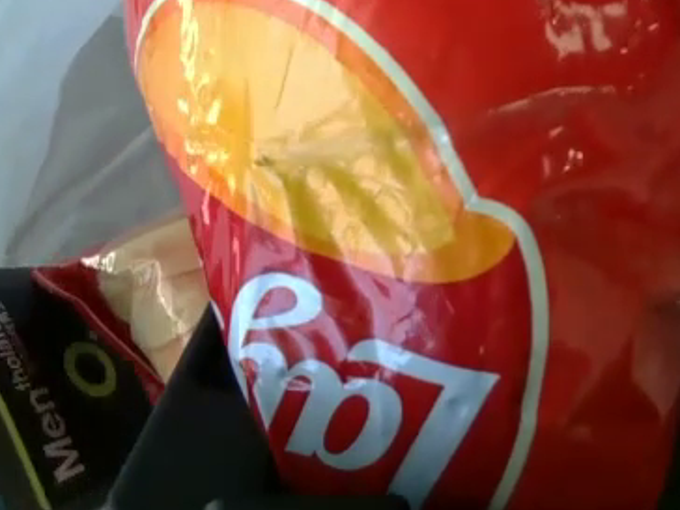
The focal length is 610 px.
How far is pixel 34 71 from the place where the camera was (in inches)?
7.67

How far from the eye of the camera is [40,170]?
0.20m

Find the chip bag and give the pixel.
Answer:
(509, 215)

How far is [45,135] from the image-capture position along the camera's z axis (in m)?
0.20

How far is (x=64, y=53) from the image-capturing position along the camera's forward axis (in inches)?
7.67

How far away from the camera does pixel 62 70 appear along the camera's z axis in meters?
0.20

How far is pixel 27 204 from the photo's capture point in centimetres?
20.0

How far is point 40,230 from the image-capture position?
20.2cm

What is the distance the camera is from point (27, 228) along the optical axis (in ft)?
0.66
